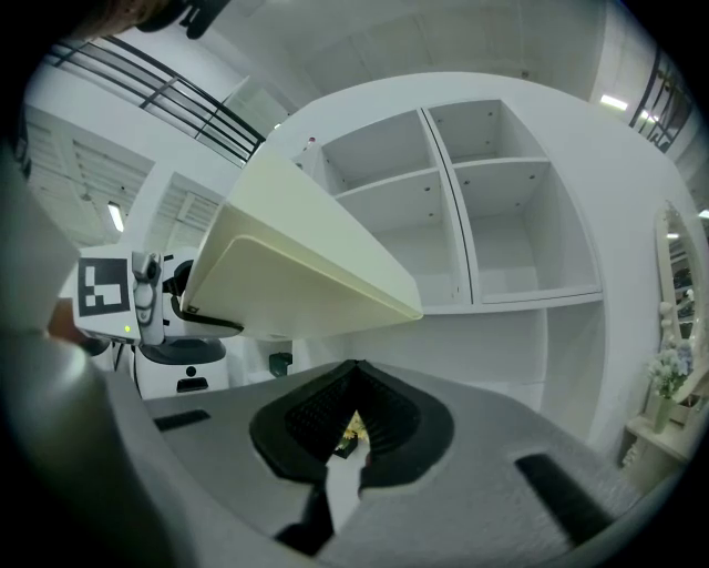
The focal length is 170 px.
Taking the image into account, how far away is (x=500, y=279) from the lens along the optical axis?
42.1 centimetres

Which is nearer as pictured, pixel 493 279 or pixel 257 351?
pixel 493 279

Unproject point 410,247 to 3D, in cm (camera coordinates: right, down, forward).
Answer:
(19.6, -11.1, 57.2)

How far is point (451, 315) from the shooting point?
0.483 meters

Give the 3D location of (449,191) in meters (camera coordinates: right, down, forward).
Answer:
(0.204, -0.191, 0.313)

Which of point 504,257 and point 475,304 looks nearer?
point 475,304

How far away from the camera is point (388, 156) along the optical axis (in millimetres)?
609

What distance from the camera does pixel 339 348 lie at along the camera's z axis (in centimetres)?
59.7

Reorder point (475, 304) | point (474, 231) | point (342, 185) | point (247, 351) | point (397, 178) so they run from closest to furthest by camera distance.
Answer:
point (475, 304)
point (397, 178)
point (474, 231)
point (247, 351)
point (342, 185)

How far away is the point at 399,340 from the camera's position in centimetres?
54.4

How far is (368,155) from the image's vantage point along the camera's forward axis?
612 millimetres

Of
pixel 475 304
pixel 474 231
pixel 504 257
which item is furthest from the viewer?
pixel 474 231

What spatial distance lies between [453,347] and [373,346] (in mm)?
270

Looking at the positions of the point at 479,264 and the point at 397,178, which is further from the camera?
the point at 479,264

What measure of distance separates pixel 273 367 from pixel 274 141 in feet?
7.991

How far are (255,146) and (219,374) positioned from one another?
2.776m

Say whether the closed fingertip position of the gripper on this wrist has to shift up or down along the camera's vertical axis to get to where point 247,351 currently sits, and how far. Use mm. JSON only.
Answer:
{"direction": "down", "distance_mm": 217}

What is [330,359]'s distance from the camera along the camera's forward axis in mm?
540

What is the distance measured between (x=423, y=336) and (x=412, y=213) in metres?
0.403

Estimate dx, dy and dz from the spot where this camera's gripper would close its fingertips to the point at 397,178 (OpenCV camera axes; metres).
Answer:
(0.113, -0.307, 0.272)

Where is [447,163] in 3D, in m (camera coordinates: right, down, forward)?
(0.218, -0.275, 0.323)

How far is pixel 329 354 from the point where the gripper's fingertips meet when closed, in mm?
481

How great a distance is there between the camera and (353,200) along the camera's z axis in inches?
18.22

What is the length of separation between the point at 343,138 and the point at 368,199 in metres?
0.330

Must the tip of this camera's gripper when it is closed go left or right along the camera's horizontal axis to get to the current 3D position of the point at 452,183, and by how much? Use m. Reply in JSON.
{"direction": "right", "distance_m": 0.222}

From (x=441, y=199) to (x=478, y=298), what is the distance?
0.963 feet

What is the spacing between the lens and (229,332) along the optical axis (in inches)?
6.88
